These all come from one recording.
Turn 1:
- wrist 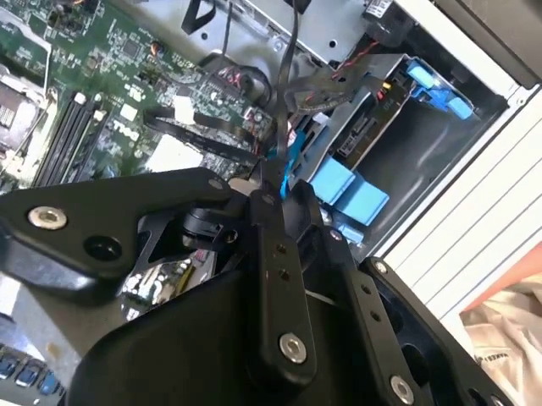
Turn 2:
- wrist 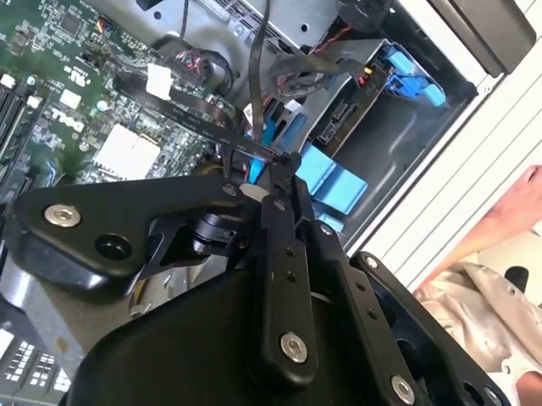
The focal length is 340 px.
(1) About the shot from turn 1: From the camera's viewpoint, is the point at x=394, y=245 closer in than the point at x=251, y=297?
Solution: nope
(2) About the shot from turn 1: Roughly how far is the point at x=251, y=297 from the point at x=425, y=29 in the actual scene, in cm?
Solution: 17.1
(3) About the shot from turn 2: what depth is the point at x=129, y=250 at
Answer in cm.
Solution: 7.1
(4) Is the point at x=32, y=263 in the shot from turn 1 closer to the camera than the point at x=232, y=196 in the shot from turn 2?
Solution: yep
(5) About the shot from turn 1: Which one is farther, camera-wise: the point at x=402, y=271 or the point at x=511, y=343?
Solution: point at x=511, y=343
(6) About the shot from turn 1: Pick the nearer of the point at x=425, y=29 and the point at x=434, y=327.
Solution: point at x=434, y=327
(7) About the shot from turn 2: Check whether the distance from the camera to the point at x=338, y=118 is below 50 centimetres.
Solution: yep
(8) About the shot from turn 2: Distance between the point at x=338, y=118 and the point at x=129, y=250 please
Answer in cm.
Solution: 16.4
